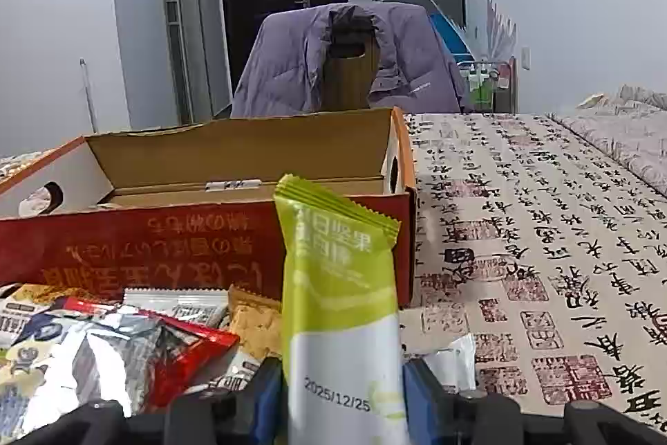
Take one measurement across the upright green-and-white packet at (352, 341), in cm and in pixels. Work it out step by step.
Physical size ≈ 3.2 cm
Endpoints: (281, 342), (399, 341)
Size in the image = √((399 − 281)² + (342 − 341)²) = 118 px
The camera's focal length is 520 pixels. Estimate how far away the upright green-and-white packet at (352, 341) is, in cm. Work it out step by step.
Depth = focal length × physical size / size in the image = 520 × 3.2 / 118 = 14.1 cm
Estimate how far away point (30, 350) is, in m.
0.172
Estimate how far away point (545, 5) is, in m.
1.538
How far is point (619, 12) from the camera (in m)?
1.033
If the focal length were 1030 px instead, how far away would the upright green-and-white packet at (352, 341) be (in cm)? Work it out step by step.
Depth = focal length × physical size / size in the image = 1030 × 3.2 / 118 = 27.9 cm
